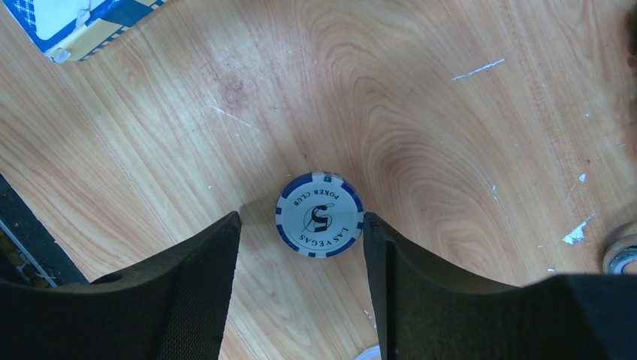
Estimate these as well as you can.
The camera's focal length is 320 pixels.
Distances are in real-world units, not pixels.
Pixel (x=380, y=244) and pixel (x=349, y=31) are 3.4 inches apart.
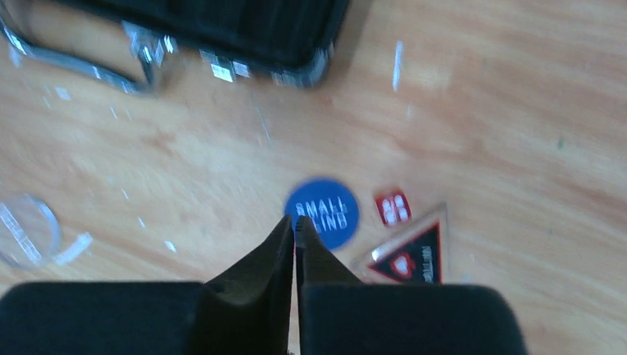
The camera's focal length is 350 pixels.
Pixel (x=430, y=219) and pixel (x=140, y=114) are 7.8 inches apart.
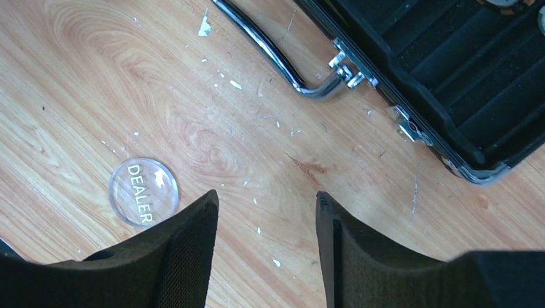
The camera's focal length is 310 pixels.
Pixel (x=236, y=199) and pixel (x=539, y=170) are 7.7 inches apart.
